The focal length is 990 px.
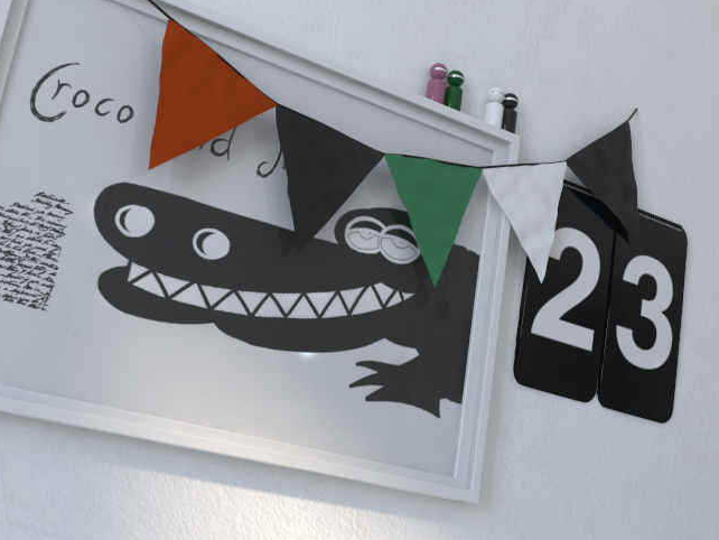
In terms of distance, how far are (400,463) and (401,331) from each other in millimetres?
158

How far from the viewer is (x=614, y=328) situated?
1.45m

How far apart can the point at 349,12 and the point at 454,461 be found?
58 centimetres

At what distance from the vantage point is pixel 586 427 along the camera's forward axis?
1.41 m

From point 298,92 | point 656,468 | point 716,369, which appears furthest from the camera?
point 716,369

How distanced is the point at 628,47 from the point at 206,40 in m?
0.74

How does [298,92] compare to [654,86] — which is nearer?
[298,92]

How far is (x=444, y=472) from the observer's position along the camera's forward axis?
4.07 feet

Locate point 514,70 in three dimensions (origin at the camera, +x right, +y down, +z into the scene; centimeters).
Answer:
(22, -29, 142)

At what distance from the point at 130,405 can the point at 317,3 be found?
1.84 feet

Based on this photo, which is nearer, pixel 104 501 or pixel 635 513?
pixel 104 501

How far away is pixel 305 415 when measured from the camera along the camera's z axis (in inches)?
45.1

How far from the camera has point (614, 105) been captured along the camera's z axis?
1.52m

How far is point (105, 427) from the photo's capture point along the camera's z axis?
101cm

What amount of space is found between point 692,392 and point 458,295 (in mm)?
471

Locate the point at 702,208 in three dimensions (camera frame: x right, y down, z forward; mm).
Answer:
(542, -98, 1599)

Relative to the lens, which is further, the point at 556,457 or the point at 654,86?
the point at 654,86

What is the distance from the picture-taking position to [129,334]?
3.42ft

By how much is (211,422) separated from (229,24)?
459 millimetres

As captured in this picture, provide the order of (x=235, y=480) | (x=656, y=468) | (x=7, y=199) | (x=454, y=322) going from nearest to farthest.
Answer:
1. (x=7, y=199)
2. (x=235, y=480)
3. (x=454, y=322)
4. (x=656, y=468)

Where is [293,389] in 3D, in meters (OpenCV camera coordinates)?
(-0.08, 0.14, 1.14)

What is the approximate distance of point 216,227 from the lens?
1.11 meters

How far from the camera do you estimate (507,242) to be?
133cm
